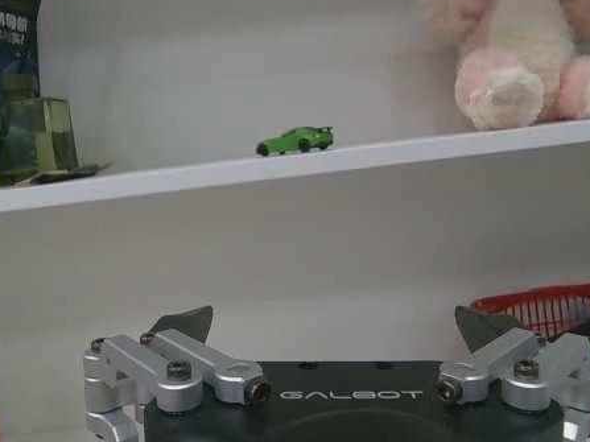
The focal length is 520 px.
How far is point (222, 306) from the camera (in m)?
0.707
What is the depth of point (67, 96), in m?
0.669
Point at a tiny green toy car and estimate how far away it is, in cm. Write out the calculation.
Pixel: (295, 141)
Opposite edges: (258, 145), (333, 136)
Span in the image = sqrt((333 - 258)^2 + (145 - 136)^2) = 76 px
Actual span: about 7.8 cm
Distance from the camera = focal length * actual span / span in the image = 520 * 7.8 / 76 = 53.4 cm
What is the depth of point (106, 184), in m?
0.447
